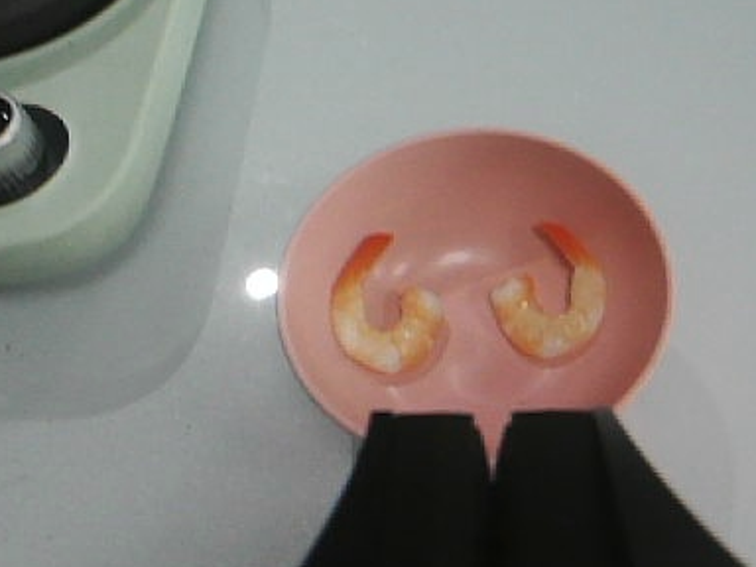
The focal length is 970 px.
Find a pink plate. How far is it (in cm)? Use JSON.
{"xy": [461, 197], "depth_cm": 38.1}
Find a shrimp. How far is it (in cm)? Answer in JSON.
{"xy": [544, 335], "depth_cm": 36.7}
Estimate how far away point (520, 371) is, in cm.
36.7
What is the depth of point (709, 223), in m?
0.413
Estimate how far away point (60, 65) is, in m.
0.396
